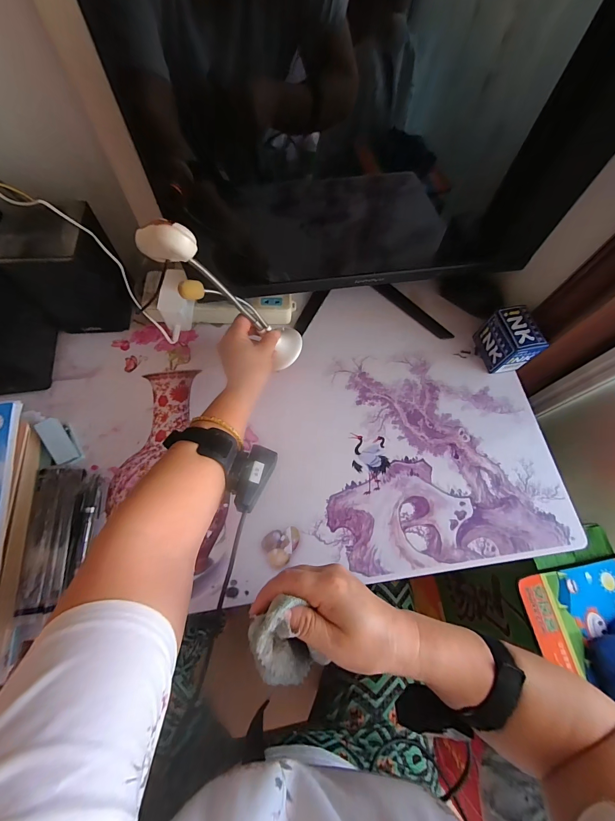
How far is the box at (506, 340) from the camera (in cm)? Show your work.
Opposite edges: (479, 357), (534, 322)
Real span ~ 10.0 cm
Apparent span = sqrt((534 - 479)**2 + (357 - 322)**2) = 65 px
Focal length ~ 320 px
Depth = focal length * real span / apparent span = 320 * 10.0 / 65 = 49.2 cm
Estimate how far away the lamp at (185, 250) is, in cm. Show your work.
Opposite edges: (146, 225), (298, 358)
Real span ~ 24.5 cm
Apparent span = sqrt((298 - 146)**2 + (358 - 225)**2) = 202 px
Depth = focal length * real span / apparent span = 320 * 24.5 / 202 = 38.8 cm
